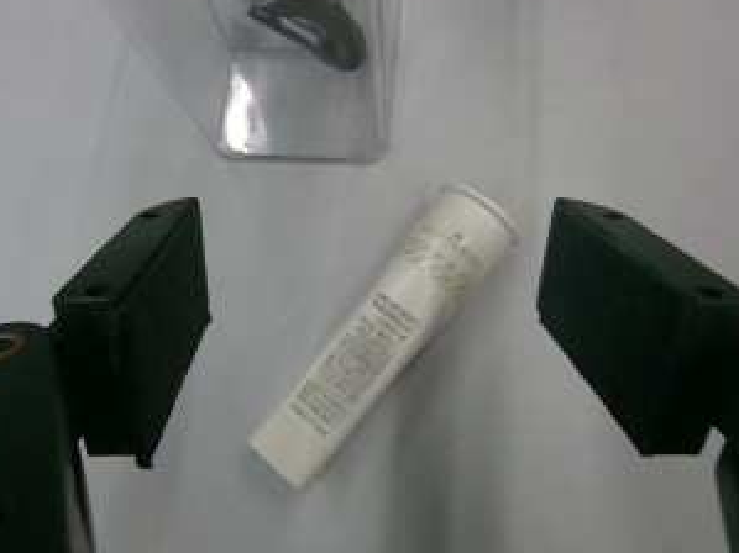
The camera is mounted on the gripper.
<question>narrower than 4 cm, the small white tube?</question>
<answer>yes</answer>
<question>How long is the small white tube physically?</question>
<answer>8.9 cm</answer>
